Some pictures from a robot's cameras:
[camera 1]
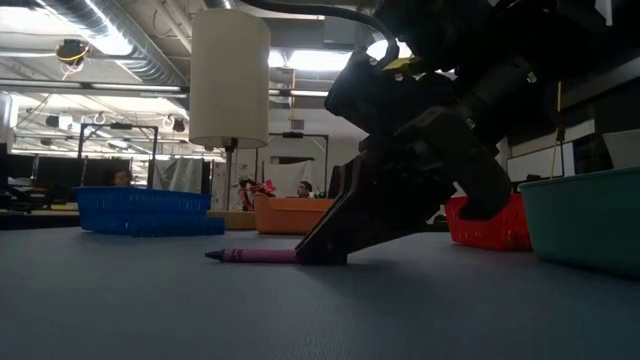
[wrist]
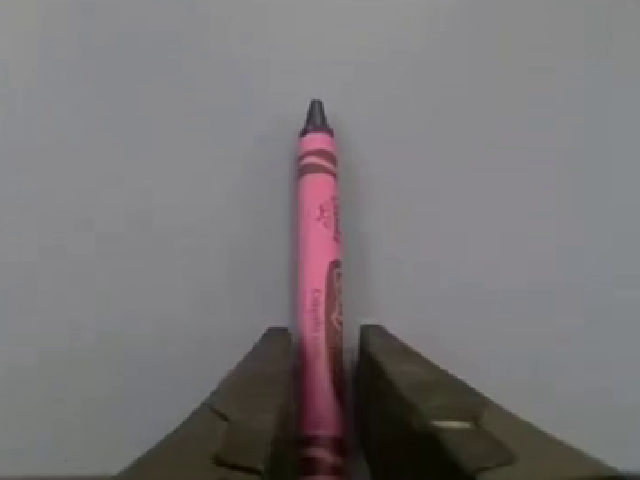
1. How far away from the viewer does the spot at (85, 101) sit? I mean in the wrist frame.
Around 133 millimetres
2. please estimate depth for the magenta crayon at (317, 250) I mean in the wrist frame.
Around 111 millimetres
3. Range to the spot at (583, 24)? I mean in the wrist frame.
Around 160 millimetres
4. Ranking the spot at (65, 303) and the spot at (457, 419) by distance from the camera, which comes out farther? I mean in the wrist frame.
The spot at (65, 303)
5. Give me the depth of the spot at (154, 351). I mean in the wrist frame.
Around 105 millimetres
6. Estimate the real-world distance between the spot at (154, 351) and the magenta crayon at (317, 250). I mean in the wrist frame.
Around 36 millimetres
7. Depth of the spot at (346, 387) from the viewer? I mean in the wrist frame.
Around 102 millimetres
